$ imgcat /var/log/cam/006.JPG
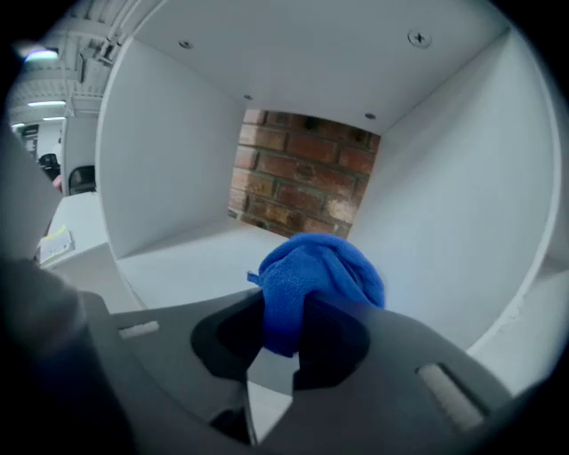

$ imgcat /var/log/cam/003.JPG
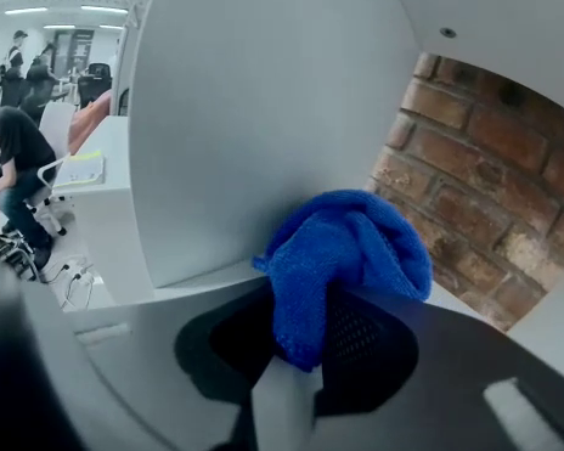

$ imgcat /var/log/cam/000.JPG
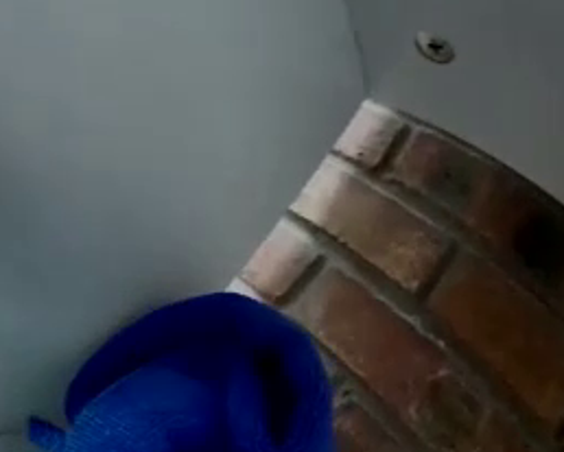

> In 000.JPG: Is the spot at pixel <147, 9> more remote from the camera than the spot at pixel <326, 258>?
No.
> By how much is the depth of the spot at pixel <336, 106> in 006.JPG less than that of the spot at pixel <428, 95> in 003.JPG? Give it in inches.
1.2 in.
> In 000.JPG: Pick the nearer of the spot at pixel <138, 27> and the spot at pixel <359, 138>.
The spot at pixel <138, 27>.
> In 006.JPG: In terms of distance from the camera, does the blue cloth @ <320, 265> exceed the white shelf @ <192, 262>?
No.
